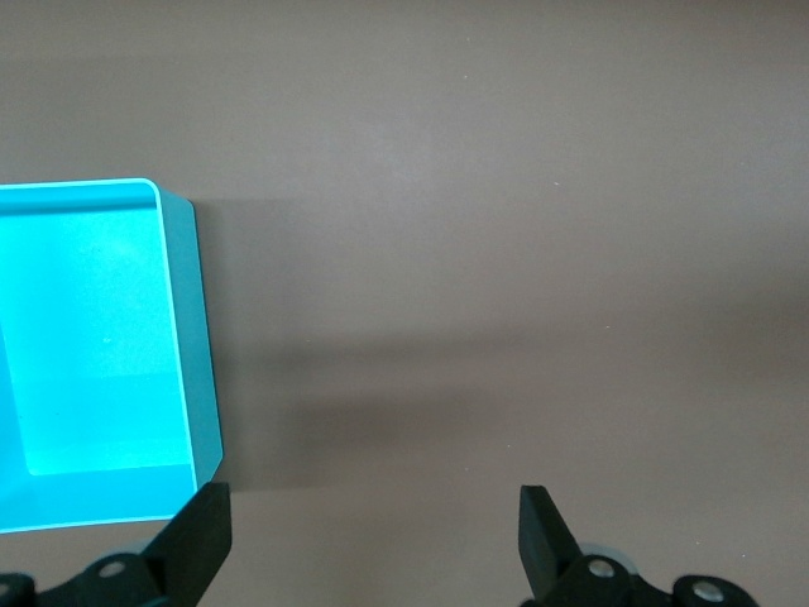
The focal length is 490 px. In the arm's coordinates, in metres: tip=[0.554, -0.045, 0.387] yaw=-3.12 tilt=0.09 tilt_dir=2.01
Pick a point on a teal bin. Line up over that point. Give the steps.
Teal bin: pixel (190, 342)
Going straight down, the gripper lands at: (387, 308)
Offset right in the picture ≈ -0.190 m
Offset up in the picture ≈ -0.018 m
Picture right, in the arm's axes = (cos(yaw), sin(yaw)) = (cos(-3.12), sin(-3.12)) = (-1.000, -0.022)
Picture up, in the arm's axes = (-sin(yaw), cos(yaw)) = (0.022, -1.000)
Move = offset right × picture right + offset up × picture up = -0.190 × (-1.000, -0.022) + (-0.018) × (0.022, -1.000) = (0.190, 0.022) m
Goal = tip + move = (0.554, -0.045) + (0.190, 0.022) = (0.744, -0.023) m
Length of the move = √(0.190² + 0.022²) = 0.191 m
Lined up already (within 0.02 m)? 0.191 ≥ 0.02, so no
